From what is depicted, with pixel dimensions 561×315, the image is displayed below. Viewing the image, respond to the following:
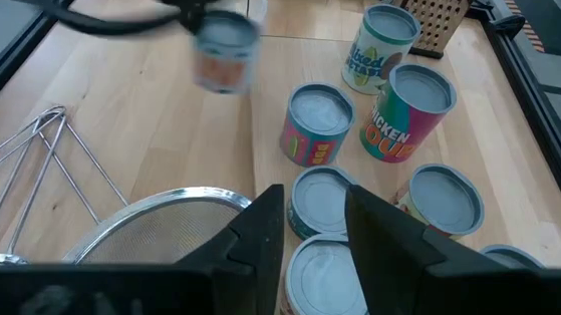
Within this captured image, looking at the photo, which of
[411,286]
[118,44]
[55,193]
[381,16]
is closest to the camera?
[411,286]

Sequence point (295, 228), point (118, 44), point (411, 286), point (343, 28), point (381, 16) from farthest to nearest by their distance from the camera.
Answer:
point (343, 28) → point (118, 44) → point (381, 16) → point (295, 228) → point (411, 286)

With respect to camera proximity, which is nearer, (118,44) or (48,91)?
(48,91)

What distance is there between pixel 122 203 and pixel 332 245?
21.5 cm

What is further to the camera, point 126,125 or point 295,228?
point 126,125

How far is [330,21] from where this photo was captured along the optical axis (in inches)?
22.34

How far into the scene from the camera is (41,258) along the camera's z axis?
11.34 inches

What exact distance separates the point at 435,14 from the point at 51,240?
566mm

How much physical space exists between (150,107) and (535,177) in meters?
0.51

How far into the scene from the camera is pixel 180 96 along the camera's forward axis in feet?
1.38

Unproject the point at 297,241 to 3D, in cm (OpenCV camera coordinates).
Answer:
(1.5, 7.5, 29.4)

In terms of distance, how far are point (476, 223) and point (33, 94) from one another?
0.49m

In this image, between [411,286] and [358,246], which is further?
[358,246]

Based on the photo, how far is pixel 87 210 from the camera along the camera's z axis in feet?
1.04

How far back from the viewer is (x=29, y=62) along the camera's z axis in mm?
418

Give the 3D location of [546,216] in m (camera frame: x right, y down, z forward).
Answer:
(0.326, 0.072, 0.395)

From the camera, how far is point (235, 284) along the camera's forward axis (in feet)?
0.15

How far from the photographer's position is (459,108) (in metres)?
0.48

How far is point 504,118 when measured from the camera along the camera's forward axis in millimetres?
483

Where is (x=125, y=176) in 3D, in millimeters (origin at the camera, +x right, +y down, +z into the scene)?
(-163, 20, 346)

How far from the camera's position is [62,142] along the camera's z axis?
35.7 centimetres

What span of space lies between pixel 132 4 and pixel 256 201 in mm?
545

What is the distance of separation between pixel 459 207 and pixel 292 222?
0.473ft
